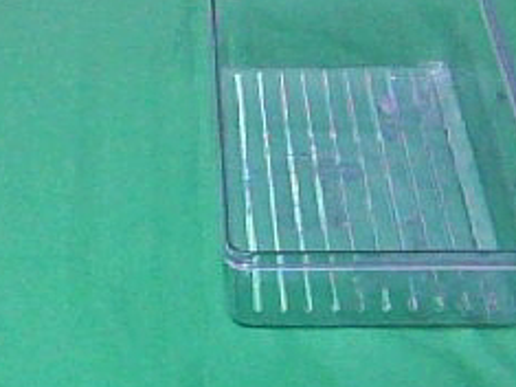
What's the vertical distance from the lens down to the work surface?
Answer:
0.356 m
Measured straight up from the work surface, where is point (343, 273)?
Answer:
0.019 m
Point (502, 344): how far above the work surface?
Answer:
0.000 m
